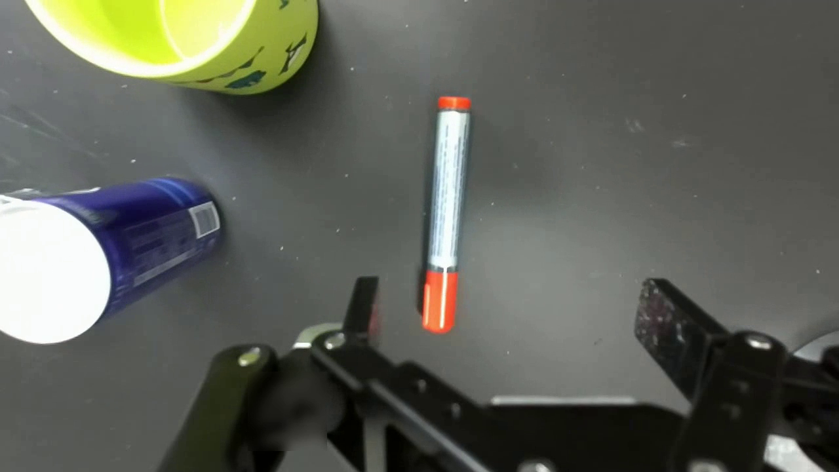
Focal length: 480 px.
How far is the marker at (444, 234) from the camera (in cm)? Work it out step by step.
Physical size ≈ 13.2 cm
Endpoints: (437, 333), (455, 97)
Apparent size = sqrt((455 - 437)^2 + (333 - 97)^2) = 237 px
Depth = focal length * physical size / apparent size = 480 * 13.2 / 237 = 26.7 cm
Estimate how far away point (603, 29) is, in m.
0.26
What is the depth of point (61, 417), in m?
0.30
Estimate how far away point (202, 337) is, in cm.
29.2
